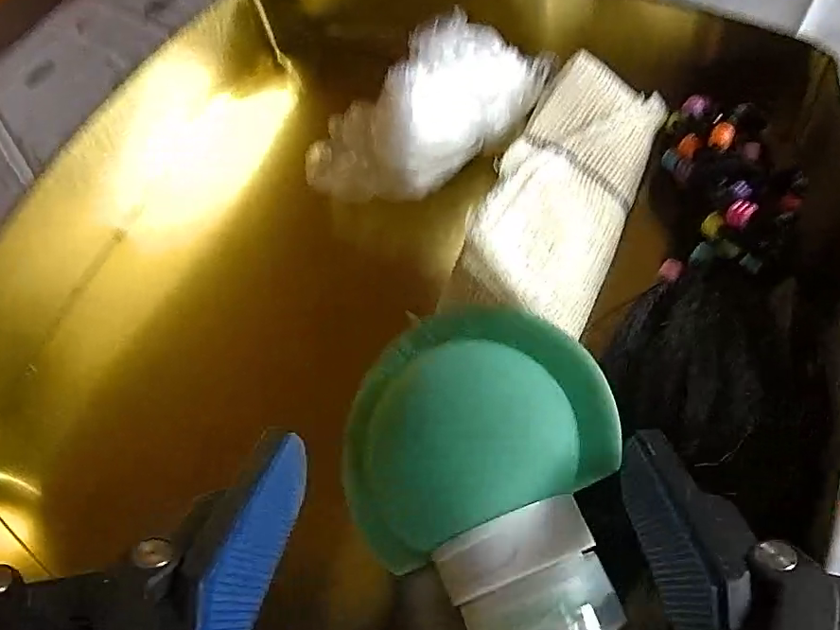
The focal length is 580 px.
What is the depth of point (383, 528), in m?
0.132
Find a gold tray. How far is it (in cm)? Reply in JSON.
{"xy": [88, 238], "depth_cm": 21.9}
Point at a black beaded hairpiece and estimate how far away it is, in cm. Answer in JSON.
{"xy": [722, 323], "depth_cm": 14.0}
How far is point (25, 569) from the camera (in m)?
0.150
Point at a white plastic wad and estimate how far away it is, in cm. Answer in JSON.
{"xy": [428, 125], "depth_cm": 17.9}
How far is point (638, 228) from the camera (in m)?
0.187
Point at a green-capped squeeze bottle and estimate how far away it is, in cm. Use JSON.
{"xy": [476, 437], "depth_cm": 12.7}
